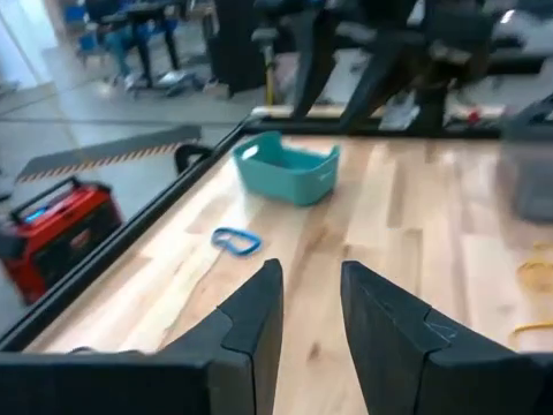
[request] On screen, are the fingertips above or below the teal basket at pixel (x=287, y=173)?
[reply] below
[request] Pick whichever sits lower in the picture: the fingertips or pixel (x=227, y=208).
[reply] the fingertips
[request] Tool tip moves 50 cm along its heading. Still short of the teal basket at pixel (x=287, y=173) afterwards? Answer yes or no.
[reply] no
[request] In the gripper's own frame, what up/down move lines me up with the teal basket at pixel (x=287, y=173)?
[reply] 6.6 cm down
